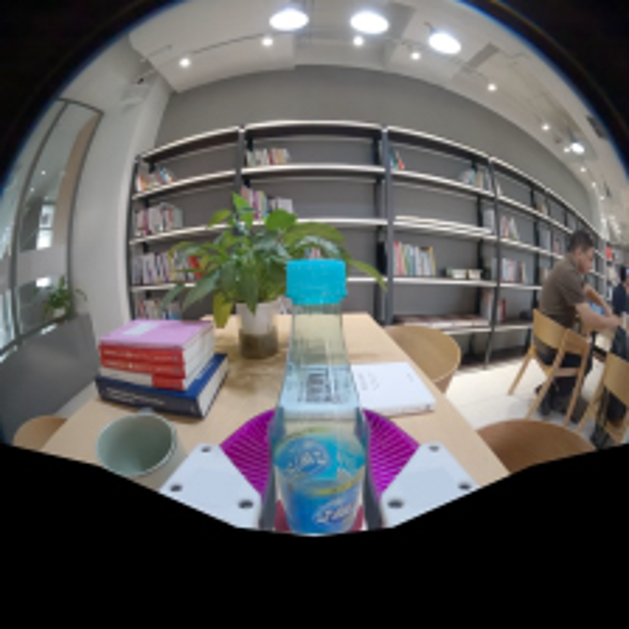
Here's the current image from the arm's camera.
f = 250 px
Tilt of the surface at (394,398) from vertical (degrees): 89°
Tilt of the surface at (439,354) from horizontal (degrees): 70°
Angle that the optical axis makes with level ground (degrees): 13°
